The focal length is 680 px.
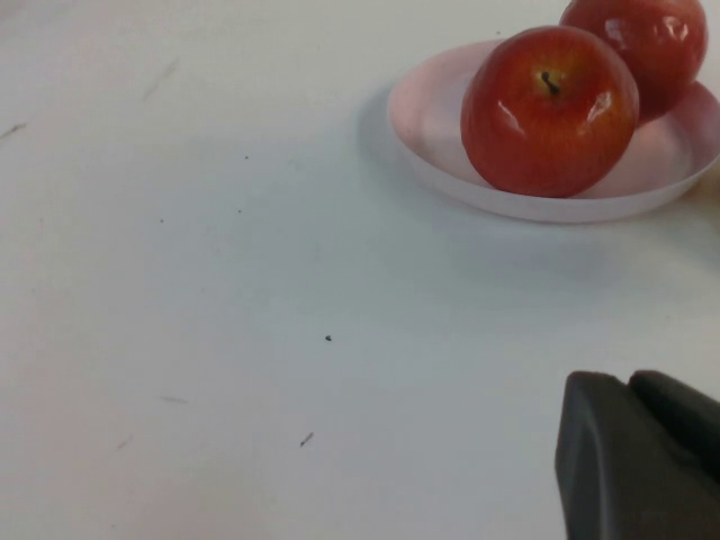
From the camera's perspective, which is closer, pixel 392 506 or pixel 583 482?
pixel 583 482

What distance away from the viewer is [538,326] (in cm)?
29.1

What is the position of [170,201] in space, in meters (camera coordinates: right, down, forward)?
(-0.103, -0.043, 0.381)

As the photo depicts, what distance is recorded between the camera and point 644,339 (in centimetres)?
28.1

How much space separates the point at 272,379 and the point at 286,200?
0.13 m

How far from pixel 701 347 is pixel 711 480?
0.22 m

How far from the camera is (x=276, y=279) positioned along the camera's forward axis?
326 millimetres

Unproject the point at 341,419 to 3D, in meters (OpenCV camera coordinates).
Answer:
(-0.006, 0.054, 0.264)

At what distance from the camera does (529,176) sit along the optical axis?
317 mm

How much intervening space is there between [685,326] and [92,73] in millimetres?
438

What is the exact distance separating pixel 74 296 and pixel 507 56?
0.760 ft

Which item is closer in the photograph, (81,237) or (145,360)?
(145,360)

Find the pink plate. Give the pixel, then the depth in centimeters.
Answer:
[433,135], 40.6 centimeters

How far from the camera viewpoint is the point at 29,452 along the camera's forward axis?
0.862ft

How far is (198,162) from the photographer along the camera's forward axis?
0.41 metres

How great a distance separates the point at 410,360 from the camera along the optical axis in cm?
28.3

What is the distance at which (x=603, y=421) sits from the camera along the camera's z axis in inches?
3.63

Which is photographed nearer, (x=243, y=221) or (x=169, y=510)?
(x=169, y=510)
